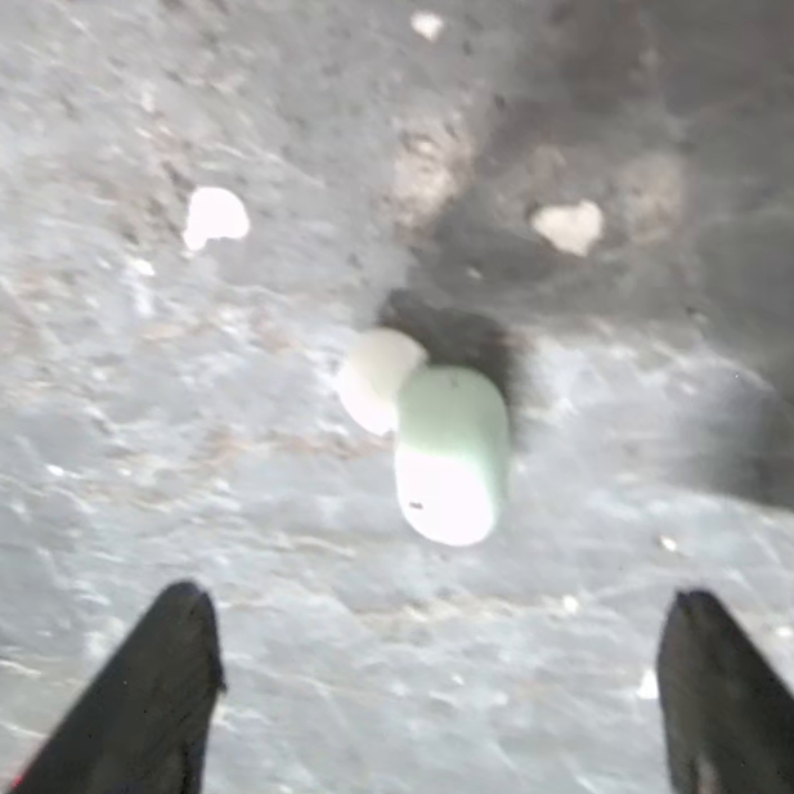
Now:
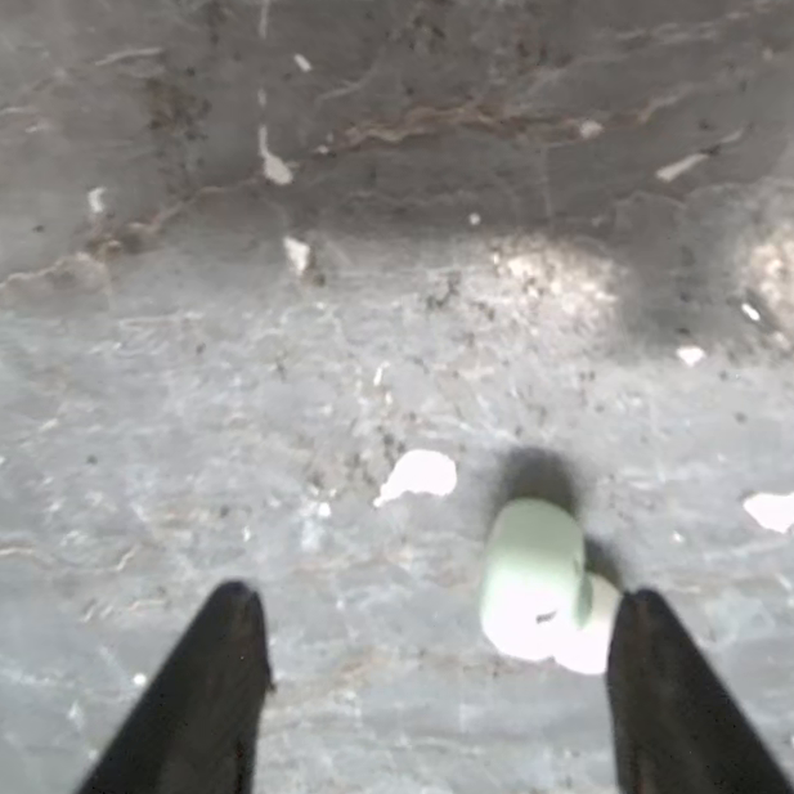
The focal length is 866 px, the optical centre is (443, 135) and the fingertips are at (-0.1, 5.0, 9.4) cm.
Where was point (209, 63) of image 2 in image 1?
out of view
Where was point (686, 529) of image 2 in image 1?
[479, 261]
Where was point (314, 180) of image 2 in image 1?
out of view
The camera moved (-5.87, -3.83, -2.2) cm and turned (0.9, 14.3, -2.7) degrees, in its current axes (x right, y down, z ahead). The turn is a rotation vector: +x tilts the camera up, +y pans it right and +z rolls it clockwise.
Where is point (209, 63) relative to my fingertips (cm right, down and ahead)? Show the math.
In image 1: out of view, so can't triangulate
Depth ≈ 11.3 cm
Right of the camera = (x − centre x) × depth ÷ focal length = (209 − 443) × 11.3 ÷ 866 = -3.1 cm
Down from the camera = (y − centre y) × depth ÷ focal length = (63 − 135) × 11.3 ÷ 866 = -0.9 cm
Offset = (right, down, depth) − fingertips = (-3.1, -0.9, 11.3) − (-0.1, 5.0, 9.4) = (-3.0, -5.9, 1.9) cm
Between the fingers? no
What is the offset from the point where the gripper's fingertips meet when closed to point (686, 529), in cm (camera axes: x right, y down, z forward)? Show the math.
In image 1: (479, 261)
Lens distortion: small
Without the rotation = (479, 261) rotated by (-0.9, -14.3, 2.7) degrees = (254, 274)
Parallax in x = 254 − 686 = -432 px
Pixels from centre = 254 − 443 = -189 px
Depth = (focal length × move right − pixels from centre × move ahead) ÷ parallax = (866 × (-5.87) − (-189) × (-2.2)) ÷ (-432) = (-5083.42 − 415.8) ÷ (-432) = -5499.22 ÷ (-432) = 12.7 cm
Right of the camera ≈ 3.6 cm
Down from the camera ≈ 5.4 cm
Offset = (right, down, depth) − fingertips = (3.6, 5.4, 12.7) − (-0.1, 5.0, 9.4) = (3.7, 0.4, 3.3) cm
Between the fingers? no
